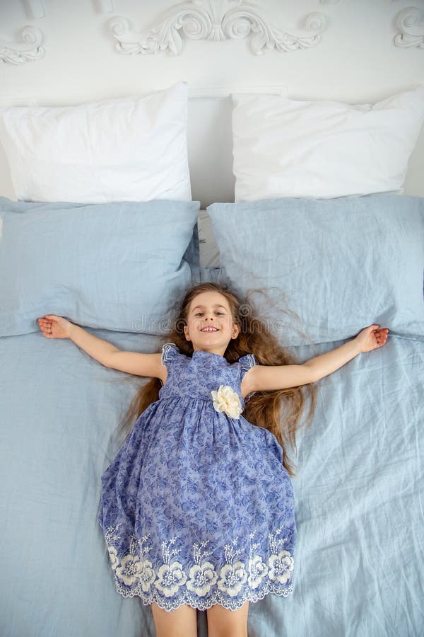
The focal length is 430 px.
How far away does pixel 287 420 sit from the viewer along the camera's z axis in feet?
3.77

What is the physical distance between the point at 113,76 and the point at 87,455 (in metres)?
1.21

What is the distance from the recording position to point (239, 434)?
1074mm

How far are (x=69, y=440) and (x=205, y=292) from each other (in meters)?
0.55

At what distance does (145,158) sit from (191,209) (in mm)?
215

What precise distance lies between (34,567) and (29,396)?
43 centimetres

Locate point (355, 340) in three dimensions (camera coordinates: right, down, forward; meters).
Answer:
(0.41, 0.06, 1.24)

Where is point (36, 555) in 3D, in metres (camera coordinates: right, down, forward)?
(-0.38, 0.51, 0.93)

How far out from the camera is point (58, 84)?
4.83 feet

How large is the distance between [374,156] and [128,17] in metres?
0.88

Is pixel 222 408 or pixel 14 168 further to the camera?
pixel 14 168

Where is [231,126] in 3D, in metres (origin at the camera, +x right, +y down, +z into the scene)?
(0.07, -0.68, 1.52)

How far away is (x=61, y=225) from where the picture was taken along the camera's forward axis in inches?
51.3

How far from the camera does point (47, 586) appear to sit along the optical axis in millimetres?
897

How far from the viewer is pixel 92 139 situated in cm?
135

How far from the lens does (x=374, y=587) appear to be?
879 mm

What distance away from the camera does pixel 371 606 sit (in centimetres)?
86

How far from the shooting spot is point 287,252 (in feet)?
4.07

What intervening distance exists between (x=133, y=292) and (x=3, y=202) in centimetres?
58

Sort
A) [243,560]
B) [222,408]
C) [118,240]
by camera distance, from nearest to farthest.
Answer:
[243,560]
[222,408]
[118,240]

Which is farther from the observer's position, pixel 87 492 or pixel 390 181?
pixel 390 181

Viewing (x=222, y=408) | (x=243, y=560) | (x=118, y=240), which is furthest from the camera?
(x=118, y=240)

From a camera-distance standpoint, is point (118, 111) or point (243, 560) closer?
point (243, 560)
